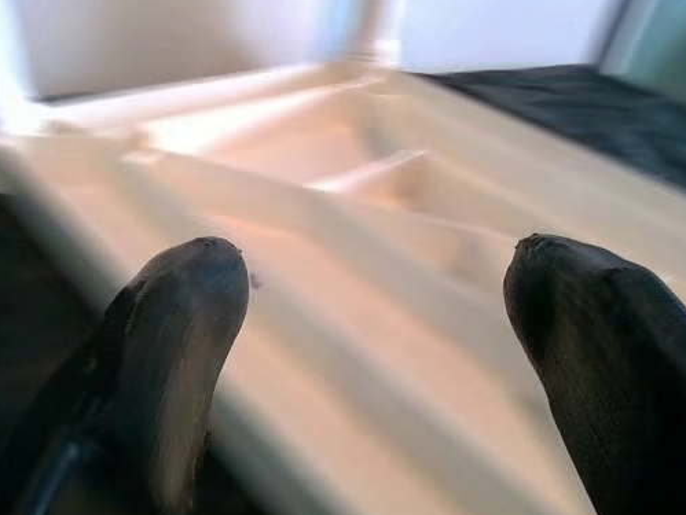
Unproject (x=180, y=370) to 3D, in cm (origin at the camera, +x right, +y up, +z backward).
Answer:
(-2.0, -1.4, -7.0)

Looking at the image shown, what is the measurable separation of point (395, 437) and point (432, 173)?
0.640 ft

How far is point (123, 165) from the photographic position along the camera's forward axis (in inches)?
11.57

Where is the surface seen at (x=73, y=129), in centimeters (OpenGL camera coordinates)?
(-14.9, 7.1, -30.7)

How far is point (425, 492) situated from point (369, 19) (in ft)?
1.134

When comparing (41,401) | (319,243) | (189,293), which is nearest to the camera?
(41,401)

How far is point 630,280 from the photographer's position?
73 millimetres

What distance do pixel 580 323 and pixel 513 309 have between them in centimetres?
2.0

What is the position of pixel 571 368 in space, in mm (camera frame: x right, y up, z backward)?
(32, -16, -80)

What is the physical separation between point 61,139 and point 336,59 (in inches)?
7.79

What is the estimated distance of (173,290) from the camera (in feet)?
0.249

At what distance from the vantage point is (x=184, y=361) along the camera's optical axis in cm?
7.1

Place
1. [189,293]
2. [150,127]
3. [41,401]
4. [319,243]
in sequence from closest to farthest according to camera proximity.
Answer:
1. [41,401]
2. [189,293]
3. [319,243]
4. [150,127]

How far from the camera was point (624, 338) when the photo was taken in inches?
2.72

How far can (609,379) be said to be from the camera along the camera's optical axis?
7.2cm

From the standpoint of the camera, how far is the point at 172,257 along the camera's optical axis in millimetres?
87

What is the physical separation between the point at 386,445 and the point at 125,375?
12.3 cm

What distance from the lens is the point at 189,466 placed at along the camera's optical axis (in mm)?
73

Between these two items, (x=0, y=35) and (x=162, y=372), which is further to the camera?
(x=0, y=35)

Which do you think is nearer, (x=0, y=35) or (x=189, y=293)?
(x=189, y=293)

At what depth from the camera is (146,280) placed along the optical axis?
3.03 inches

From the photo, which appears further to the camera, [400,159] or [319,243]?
[400,159]

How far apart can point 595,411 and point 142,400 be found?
5.6 centimetres
